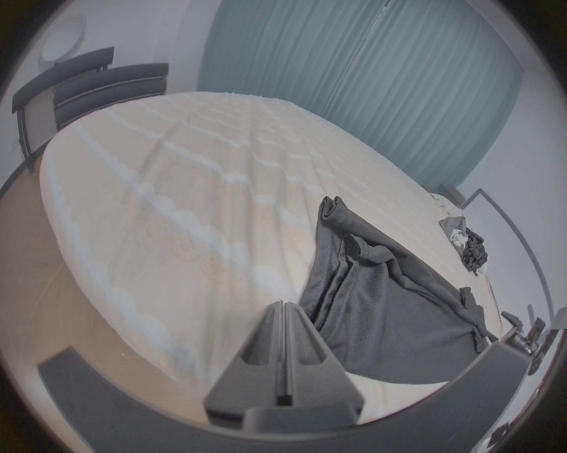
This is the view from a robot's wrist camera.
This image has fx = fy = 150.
point (249, 262) distance from viewpoint	11.4 cm.
camera distance point (403, 149) minus point (328, 191)	97.4 cm.
point (166, 295)–point (173, 159) distance	15.6 cm.
direct distance point (330, 159)–point (193, 250)	35.4 cm.
camera-to-point (193, 250) distance	10.2 cm.
depth excess of point (330, 159) over point (173, 159)	19.5 cm.
